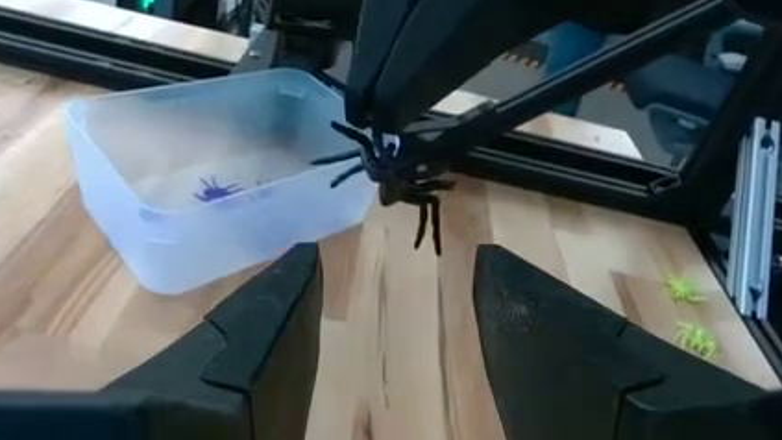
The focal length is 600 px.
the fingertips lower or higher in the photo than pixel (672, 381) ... Higher
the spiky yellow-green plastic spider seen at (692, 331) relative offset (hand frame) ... Right by 223 mm; down by 186 mm; forward by 249 mm
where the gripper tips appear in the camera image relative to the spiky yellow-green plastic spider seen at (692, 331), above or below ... Above
